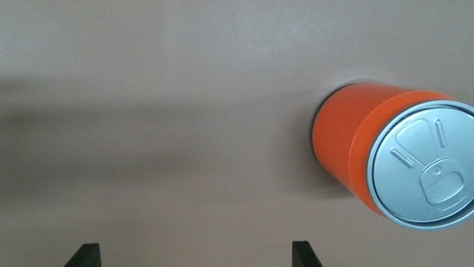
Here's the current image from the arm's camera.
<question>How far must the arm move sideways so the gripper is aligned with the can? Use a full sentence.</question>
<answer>The side-to-side move that centers the gripper on the can is 23.6 cm right.</answer>
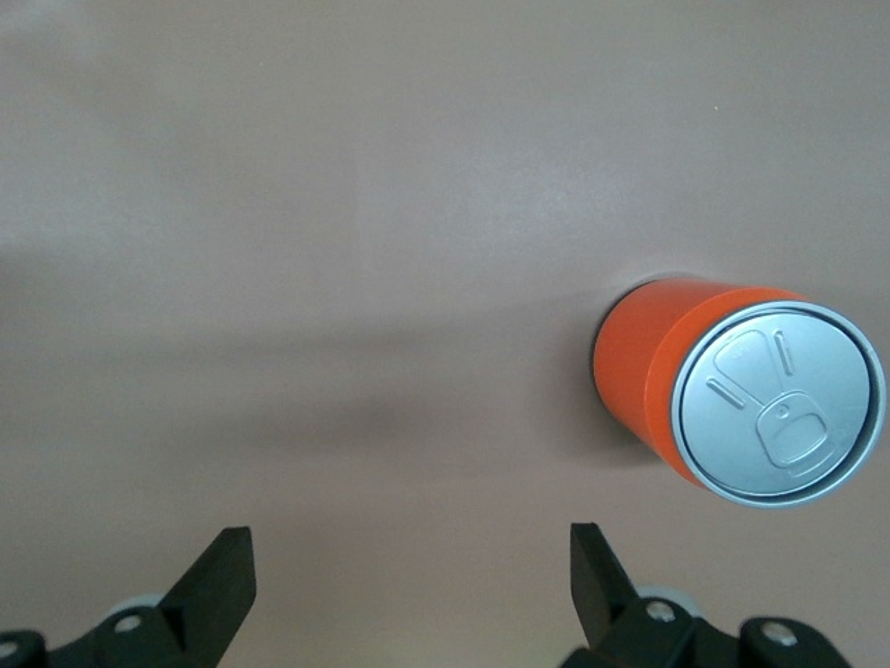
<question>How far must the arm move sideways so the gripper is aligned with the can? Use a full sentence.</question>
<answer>The side-to-side move that centers the gripper on the can is 24.8 cm right.</answer>
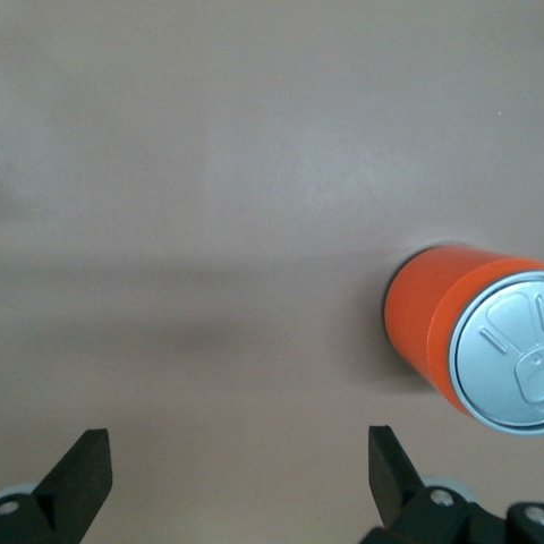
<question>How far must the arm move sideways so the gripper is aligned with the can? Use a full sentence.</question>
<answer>The side-to-side move that centers the gripper on the can is 24.8 cm right.</answer>
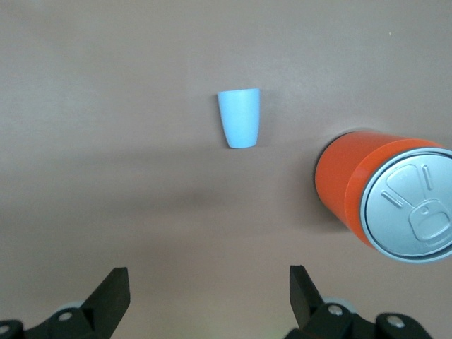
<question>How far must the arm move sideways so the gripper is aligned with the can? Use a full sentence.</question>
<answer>The side-to-side move that centers the gripper on the can is 22.5 cm right.</answer>
